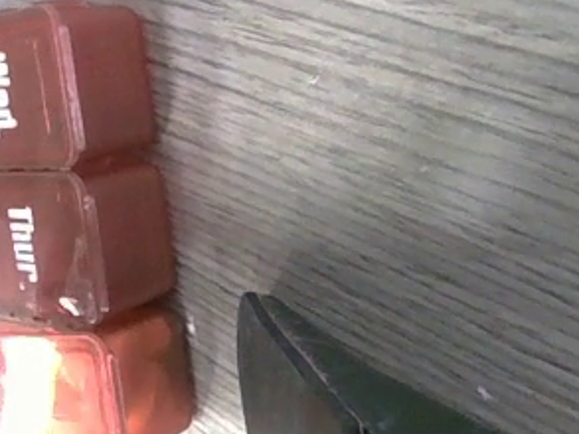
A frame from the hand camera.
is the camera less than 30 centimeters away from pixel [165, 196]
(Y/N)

Y

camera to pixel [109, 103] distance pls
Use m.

I'd say 0.146 meters.

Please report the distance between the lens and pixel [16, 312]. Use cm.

Roughly 16.1 centimeters from the viewpoint.

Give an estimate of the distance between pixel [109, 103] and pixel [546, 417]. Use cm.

8.3 centimeters

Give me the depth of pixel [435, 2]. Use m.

0.125 meters or so.

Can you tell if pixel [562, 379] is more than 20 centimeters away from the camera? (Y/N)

N

